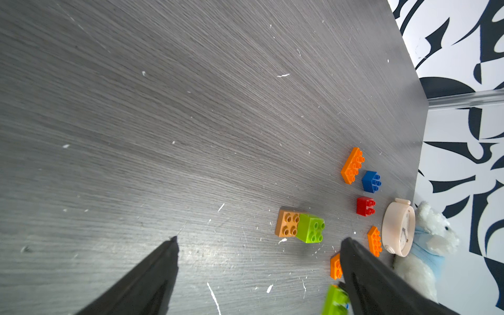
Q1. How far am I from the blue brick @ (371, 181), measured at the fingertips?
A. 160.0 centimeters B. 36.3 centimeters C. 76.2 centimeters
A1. B.

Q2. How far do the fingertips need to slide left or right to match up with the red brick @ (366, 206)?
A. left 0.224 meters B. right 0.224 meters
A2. B.

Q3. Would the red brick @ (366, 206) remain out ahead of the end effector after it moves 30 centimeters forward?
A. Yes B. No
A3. B.

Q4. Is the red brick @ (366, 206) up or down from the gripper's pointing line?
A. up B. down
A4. B.

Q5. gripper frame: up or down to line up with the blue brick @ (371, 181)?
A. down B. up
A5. A.

